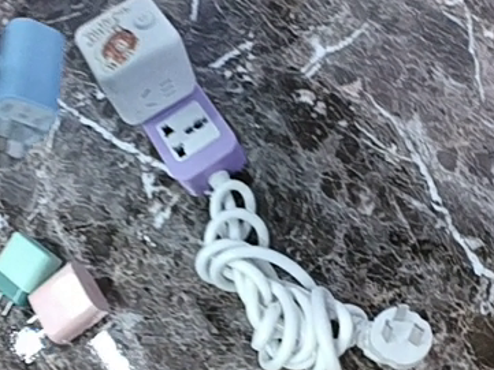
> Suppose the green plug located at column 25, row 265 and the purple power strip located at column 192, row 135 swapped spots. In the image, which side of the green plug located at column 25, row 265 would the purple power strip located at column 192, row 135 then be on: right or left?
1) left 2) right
1) left
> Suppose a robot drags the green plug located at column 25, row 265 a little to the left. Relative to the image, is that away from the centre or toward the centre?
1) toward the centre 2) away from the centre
2) away from the centre
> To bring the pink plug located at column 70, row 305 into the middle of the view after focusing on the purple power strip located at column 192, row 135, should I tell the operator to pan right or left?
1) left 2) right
1) left
